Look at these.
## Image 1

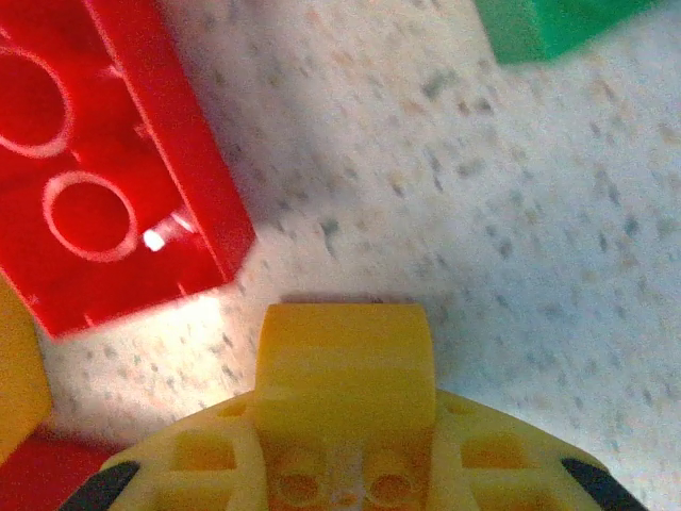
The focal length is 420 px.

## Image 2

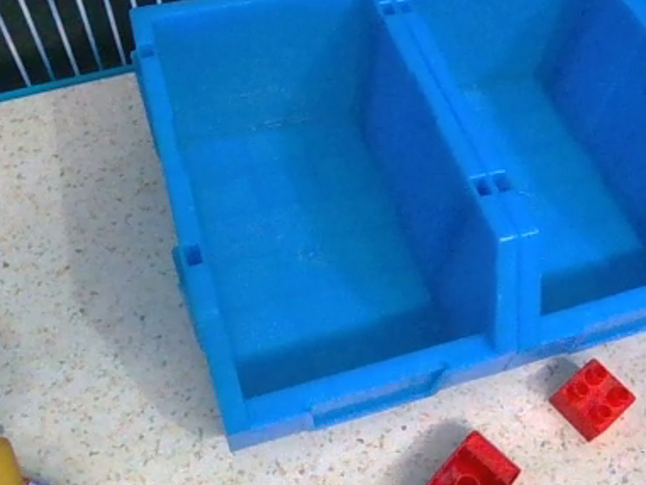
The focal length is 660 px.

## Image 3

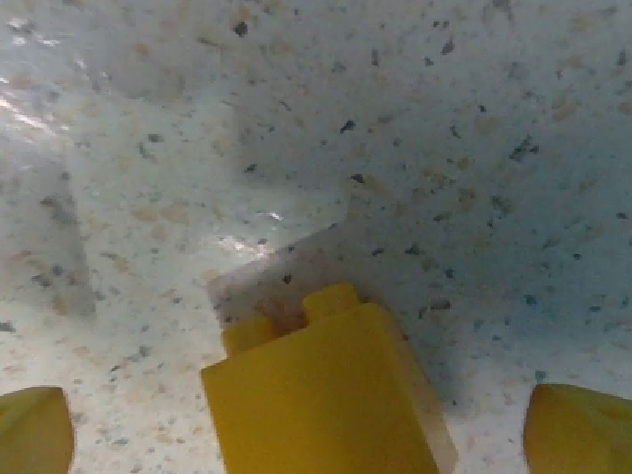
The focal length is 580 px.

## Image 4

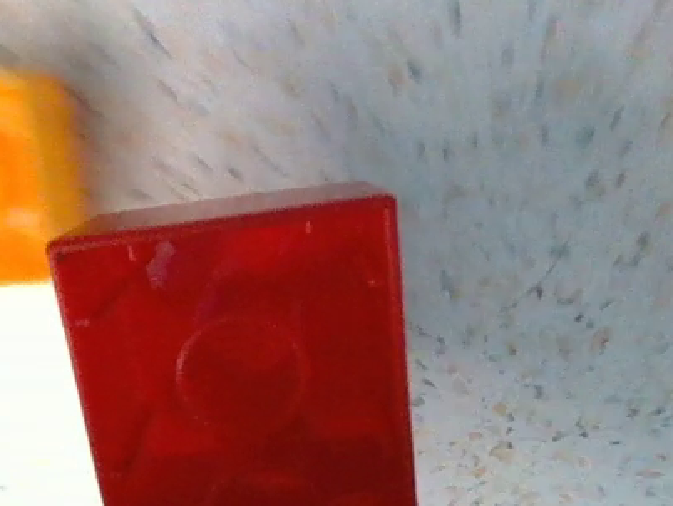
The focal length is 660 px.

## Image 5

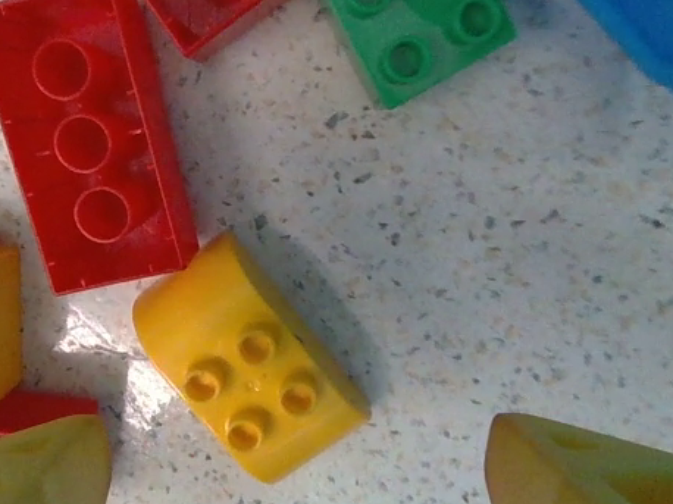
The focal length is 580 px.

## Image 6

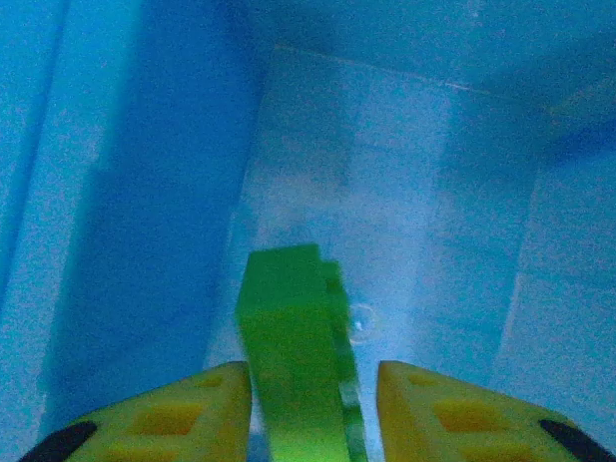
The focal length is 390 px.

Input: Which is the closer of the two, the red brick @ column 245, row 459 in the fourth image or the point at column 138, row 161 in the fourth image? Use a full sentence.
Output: Of the two, the red brick @ column 245, row 459 in the fourth image and the point at column 138, row 161 in the fourth image, the one nearest the camera is the red brick @ column 245, row 459 in the fourth image.
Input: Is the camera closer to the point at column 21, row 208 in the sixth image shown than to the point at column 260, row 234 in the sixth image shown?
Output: Yes.
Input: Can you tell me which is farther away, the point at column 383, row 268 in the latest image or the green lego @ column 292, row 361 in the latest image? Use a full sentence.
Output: Comparing the green lego @ column 292, row 361 in the latest image and the point at column 383, row 268 in the latest image, the more distant object is the point at column 383, row 268 in the latest image.
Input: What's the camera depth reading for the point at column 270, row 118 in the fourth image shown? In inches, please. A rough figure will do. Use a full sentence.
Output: The image puts the point at column 270, row 118 in the fourth image shown at a depth of 5 in.
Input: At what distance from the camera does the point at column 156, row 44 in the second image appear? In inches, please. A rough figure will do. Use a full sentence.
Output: In camera coordinates, the point at column 156, row 44 in the second image has a depth of 15 in.
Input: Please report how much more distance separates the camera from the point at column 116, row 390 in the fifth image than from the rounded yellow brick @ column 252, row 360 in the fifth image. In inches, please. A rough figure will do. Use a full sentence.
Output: Subtracting the depth of the rounded yellow brick @ column 252, row 360 in the fifth image from that of the point at column 116, row 390 in the fifth image gives 1 in.
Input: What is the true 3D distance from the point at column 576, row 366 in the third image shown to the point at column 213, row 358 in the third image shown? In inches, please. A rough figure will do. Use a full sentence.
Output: Measured point to point, the point at column 576, row 366 in the third image shown and the point at column 213, row 358 in the third image shown are 3 in apart.
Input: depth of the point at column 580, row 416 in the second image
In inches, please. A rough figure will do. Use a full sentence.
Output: In camera coordinates, the point at column 580, row 416 in the second image has a depth of 14 in.
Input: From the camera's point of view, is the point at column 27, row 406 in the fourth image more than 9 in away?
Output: No.
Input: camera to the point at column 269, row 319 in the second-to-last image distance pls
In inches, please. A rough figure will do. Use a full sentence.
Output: The distance between the camera and the point at column 269, row 319 in the second-to-last image comes out to 5 in.
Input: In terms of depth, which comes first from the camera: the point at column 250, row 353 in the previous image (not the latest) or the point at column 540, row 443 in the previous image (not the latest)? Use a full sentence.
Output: Of the point at column 250, row 353 in the previous image (not the latest) and the point at column 540, row 443 in the previous image (not the latest), the one in front from the camera's view is the point at column 540, row 443 in the previous image (not the latest).
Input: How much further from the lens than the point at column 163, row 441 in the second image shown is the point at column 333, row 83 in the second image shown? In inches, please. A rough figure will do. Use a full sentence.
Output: Depth-wise, the point at column 333, row 83 in the second image shown exceeds the point at column 163, row 441 in the second image shown by 4 in.
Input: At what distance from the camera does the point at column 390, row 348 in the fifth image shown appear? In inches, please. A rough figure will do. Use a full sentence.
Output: The distance between the lens and the point at column 390, row 348 in the fifth image shown is 6 in.
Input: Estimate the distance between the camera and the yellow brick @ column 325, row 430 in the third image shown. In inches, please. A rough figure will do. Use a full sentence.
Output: The yellow brick @ column 325, row 430 in the third image shown lies at roughly 4 in from the camera.
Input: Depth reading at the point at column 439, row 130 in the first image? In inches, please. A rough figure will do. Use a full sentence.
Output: The distance between the camera and the point at column 439, row 130 in the first image comes out to 3 in.
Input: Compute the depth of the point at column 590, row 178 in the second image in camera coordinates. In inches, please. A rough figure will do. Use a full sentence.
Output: The z-distance from the camera to the point at column 590, row 178 in the second image is 18 in.
